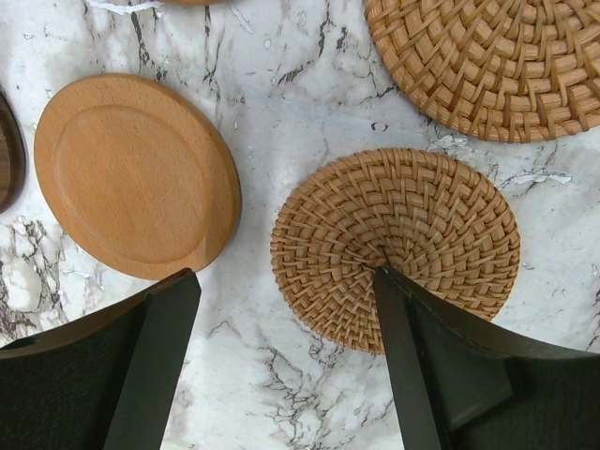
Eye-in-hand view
the surface at [306, 359] depth estimate: 18.9cm
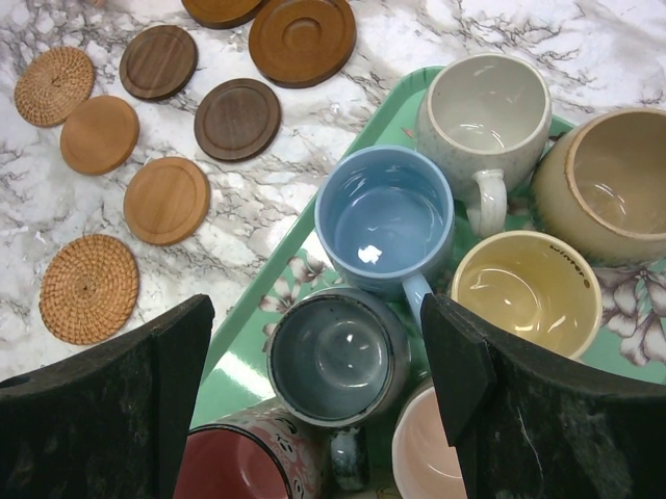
the surface at [323, 34] depth estimate: 40.1cm
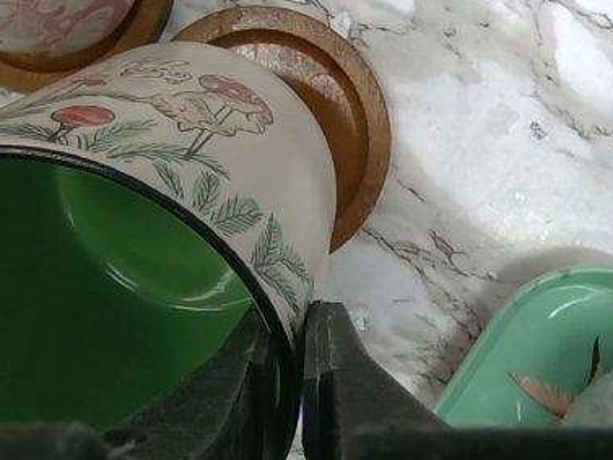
the surface at [324, 382] depth estimate: 9.4cm
